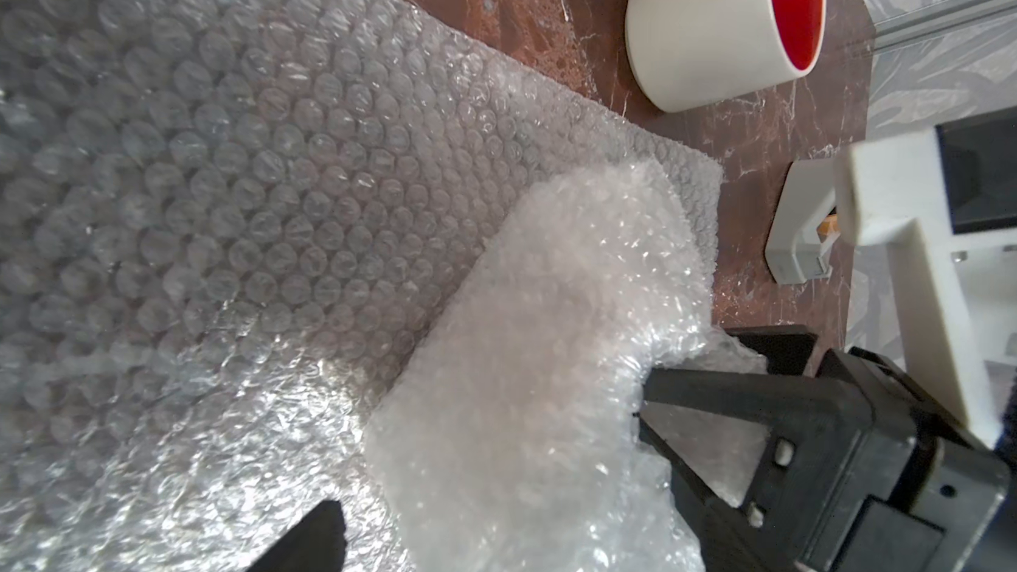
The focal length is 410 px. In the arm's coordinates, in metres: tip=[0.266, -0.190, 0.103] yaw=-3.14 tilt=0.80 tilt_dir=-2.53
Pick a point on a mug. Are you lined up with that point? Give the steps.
Mug: pixel (727, 4)
Going straight down, the gripper lands at: (376, 413)
Offset right in the image ~ 0.148 m
Offset up in the image ~ 0.173 m
Image right, in the arm's axes = (cos(yaw), sin(yaw)) = (cos(-3.14), sin(-3.14)) = (-1.000, -0.002)
Image up, in the arm's axes = (-sin(yaw), cos(yaw)) = (0.002, -1.000)
Move = offset right * image right + offset up * image up = 0.148 * (-1.000, -0.002) + 0.173 * (0.002, -1.000) = (-0.148, -0.173) m
Goal = tip + move = (0.266, -0.190) + (-0.148, -0.173) = (0.118, -0.363) m
Length of the move = sqrt((-0.148)**2 + (-0.173)**2) = 0.228 m
Lined up (within 0.02 m)? 0.228 >= 0.02, so no
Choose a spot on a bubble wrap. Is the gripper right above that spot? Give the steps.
Bubble wrap: pixel (241, 159)
Going straight down, the gripper lands at: (376, 413)
Offset right in the image ~ -0.043 m
Offset up in the image ~ 0.088 m
Image right, in the arm's axes = (cos(yaw), sin(yaw)) = (cos(-3.14), sin(-3.14)) = (-1.000, -0.002)
Image up, in the arm's axes = (-sin(yaw), cos(yaw)) = (0.002, -1.000)
Move = offset right * image right + offset up * image up = -0.043 * (-1.000, -0.002) + 0.088 * (0.002, -1.000) = (0.043, -0.088) m
Goal = tip + move = (0.266, -0.190) + (0.043, -0.088) = (0.309, -0.278) m
Length of the move = sqrt(0.043**2 + (-0.088)**2) = 0.098 m
Lined up (within 0.02 m)? 0.098 >= 0.02, so no
